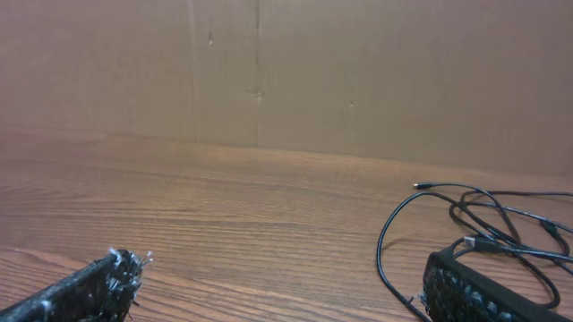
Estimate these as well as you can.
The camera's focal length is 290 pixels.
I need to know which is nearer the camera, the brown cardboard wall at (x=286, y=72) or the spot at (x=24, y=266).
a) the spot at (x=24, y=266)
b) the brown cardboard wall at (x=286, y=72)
a) the spot at (x=24, y=266)
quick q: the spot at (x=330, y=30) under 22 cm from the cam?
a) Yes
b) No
b) No
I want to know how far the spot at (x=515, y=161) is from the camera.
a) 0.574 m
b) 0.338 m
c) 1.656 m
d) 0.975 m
a) 0.574 m
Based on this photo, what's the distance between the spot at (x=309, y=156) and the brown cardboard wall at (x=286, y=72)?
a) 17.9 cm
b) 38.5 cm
a) 17.9 cm
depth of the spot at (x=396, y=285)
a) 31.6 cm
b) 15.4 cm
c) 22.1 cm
a) 31.6 cm
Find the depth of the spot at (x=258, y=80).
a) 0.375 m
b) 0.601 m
b) 0.601 m
